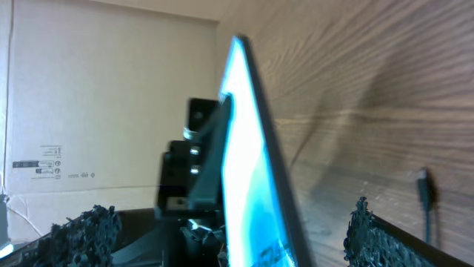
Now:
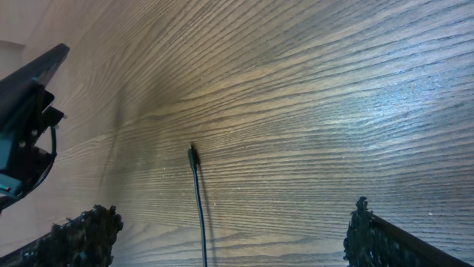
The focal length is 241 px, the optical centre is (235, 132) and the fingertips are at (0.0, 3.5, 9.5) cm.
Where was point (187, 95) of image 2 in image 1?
[431, 100]
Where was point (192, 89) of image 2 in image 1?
[445, 93]
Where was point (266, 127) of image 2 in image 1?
out of view
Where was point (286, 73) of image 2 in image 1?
out of view
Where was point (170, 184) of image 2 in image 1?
[373, 205]
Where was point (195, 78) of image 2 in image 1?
[455, 77]
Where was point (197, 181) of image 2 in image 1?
[428, 224]
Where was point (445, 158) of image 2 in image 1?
out of view
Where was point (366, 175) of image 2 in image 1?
out of view
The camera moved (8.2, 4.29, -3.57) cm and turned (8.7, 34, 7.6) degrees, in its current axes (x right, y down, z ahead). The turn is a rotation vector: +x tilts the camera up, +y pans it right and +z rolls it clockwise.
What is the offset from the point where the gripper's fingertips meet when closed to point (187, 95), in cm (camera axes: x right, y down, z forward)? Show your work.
In image 1: (431, 100)
Lens distortion: small
Corrected for the turn = (431, 100) rotated by (-8.7, -34, -7.6) degrees = (254, 129)
Shift in x = 254 - 187 = 67 px
Pixels from centre = 254 - 235 = 19 px
Depth = (focal length × move right - pixels from centre × move ahead) / shift = (241 × 8.2 - 19 × (-3.57)) / 67 = (1976.2 - (-67.83)) / 67 = 2044.03 / 67 = 30.5 cm
Right of the camera = (x - centre x) × depth / focal length = (187 - 235) × 30.5 / 241 = -6.1 cm
Down from the camera = (y - centre y) × depth / focal length = (95 - 132) × 30.5 / 241 = -4.7 cm
Offset = (right, down, depth) - fingertips = (-6.1, -4.7, 30.5) - (0.0, 3.5, 9.5) = (-6.1, -8.2, 21.0) cm
Between the fingers? no
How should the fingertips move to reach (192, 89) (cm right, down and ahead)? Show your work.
In image 1: (445, 93)
Lens distortion: small
Corrected for the turn = (445, 93) rotated by (-8.7, -34, -7.6) degrees = (261, 123)
Shift in x = 261 - 192 = 69 px
Pixels from centre = 261 - 235 = 26 px
Depth = (focal length × move right - pixels from centre × move ahead) / shift = (241 × 8.2 - 26 × (-3.57)) / 69 = (1976.2 - (-92.82)) / 69 = 2069.02 / 69 = 30.0 cm
Right of the camera = (x - centre x) × depth / focal length = (192 - 235) × 30.0 / 241 = -5.4 cm
Down from the camera = (y - centre y) × depth / focal length = (89 - 132) × 30.0 / 241 = -5.4 cm
Offset = (right, down, depth) - fingertips = (-5.4, -5.4, 30.0) - (0.0, 3.5, 9.5) = (-5.4, -8.9, 20.5) cm
Between the fingers? no
